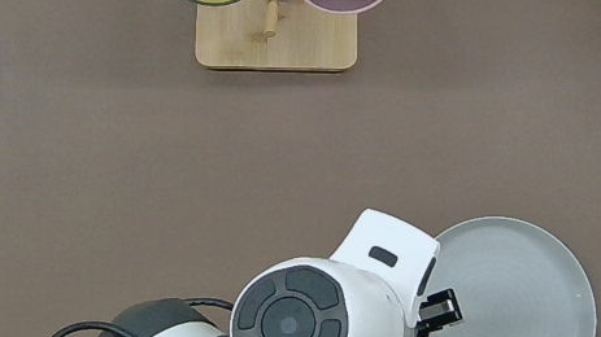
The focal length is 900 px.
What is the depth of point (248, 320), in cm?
52.1
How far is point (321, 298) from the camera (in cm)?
51.8
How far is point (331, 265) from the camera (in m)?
0.544
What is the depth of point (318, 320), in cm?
51.3
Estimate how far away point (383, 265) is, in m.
0.653
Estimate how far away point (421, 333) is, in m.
0.767
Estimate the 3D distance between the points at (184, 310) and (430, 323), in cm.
25.8
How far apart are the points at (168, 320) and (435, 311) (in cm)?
24.7
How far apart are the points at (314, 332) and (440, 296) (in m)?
0.257
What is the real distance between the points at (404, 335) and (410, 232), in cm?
7.5
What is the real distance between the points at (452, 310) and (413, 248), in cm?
10.9
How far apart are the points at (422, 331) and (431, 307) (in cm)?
3.7
